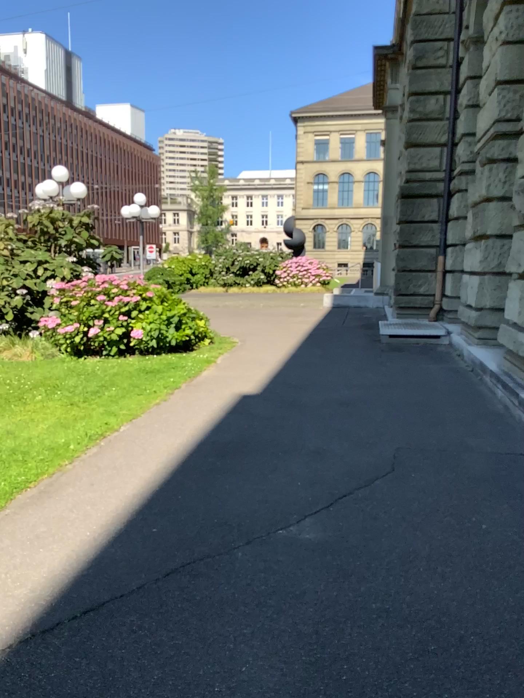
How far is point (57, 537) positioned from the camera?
309 cm

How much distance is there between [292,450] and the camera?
4465 mm

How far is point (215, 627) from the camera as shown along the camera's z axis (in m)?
2.37

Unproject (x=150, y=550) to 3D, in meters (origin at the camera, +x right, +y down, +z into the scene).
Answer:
(-0.57, 1.08, 2.96)

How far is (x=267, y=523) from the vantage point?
3.27 m

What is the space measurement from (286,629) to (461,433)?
9.66 ft

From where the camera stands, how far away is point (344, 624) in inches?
93.7

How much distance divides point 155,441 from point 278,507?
4.90ft

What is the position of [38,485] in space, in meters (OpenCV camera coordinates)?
(-1.46, 0.94, 3.75)

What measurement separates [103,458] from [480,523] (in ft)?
8.51

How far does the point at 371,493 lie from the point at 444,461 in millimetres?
852

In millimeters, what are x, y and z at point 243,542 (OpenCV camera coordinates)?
(-96, 1073, 3049)

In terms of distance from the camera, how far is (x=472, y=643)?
2246mm

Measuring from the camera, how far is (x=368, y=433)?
4.83 meters

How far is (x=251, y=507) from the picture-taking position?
3473 millimetres

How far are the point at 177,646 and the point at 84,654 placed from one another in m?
0.35

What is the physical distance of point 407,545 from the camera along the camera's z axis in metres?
3.01
